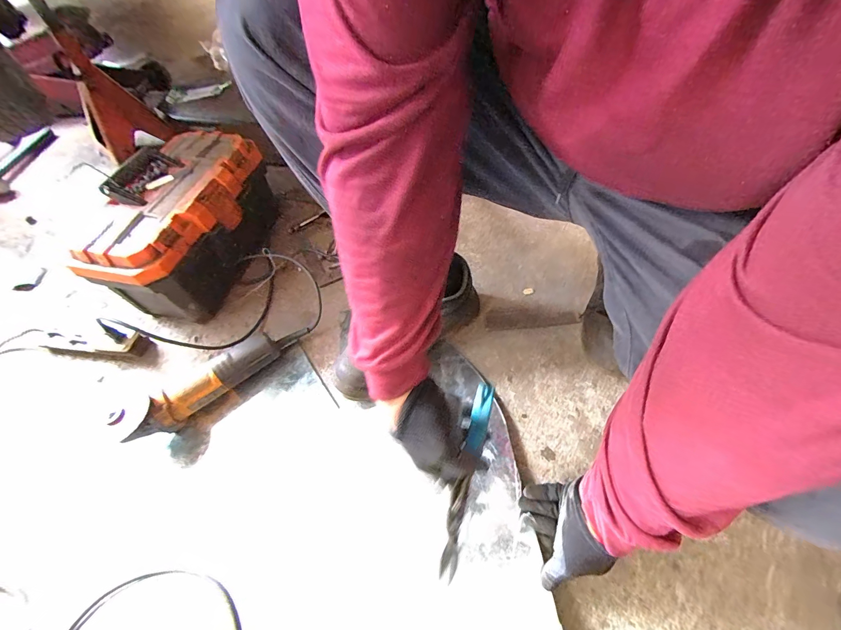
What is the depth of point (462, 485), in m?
0.419
